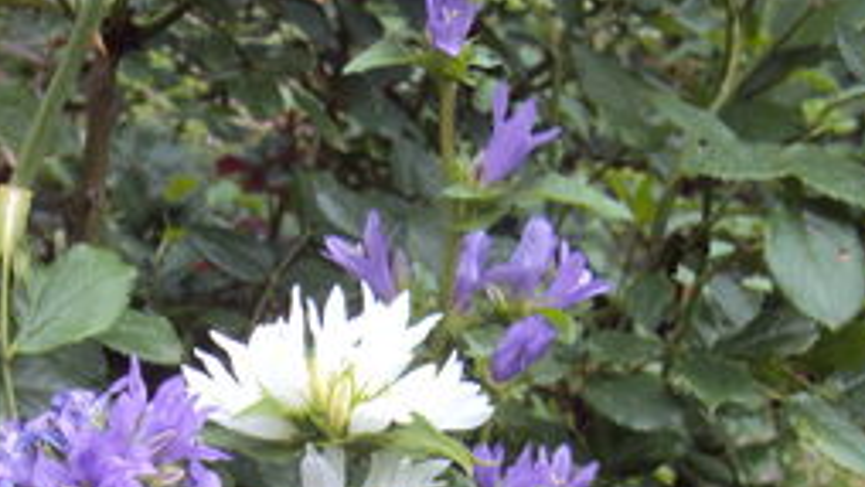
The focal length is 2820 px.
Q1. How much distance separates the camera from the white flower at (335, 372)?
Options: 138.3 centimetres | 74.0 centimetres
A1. 74.0 centimetres

